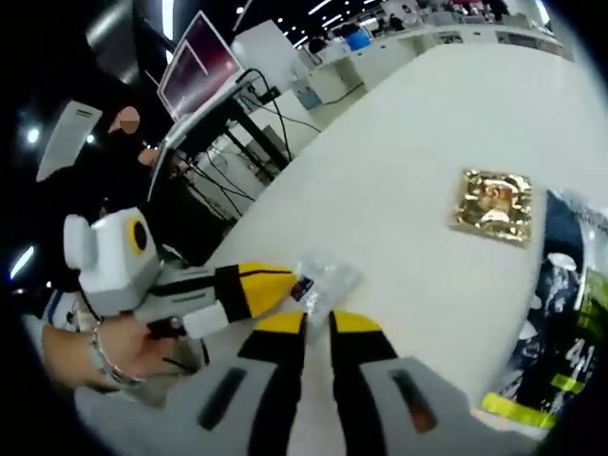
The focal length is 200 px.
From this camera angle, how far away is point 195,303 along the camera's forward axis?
4.22 inches

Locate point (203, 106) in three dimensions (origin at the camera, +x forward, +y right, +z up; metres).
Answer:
(0.241, -0.176, 0.185)

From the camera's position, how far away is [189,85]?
36.1 centimetres

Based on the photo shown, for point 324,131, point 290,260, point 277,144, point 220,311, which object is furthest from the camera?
point 277,144

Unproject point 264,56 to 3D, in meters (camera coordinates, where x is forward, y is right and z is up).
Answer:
(3.007, -1.052, 3.532)

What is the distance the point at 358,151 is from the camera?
0.241 m

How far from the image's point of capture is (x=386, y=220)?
15.4 centimetres

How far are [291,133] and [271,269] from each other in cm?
188.1

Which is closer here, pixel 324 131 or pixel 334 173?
pixel 334 173

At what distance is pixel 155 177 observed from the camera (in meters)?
0.276

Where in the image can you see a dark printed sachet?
(565, 285)

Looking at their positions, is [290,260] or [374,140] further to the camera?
[374,140]

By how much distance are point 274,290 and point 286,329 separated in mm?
61

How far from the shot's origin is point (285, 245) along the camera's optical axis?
0.688 ft

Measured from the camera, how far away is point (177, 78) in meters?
0.348

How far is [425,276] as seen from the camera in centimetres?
10.9

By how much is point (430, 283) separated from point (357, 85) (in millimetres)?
3898

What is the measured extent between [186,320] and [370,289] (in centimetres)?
12.5
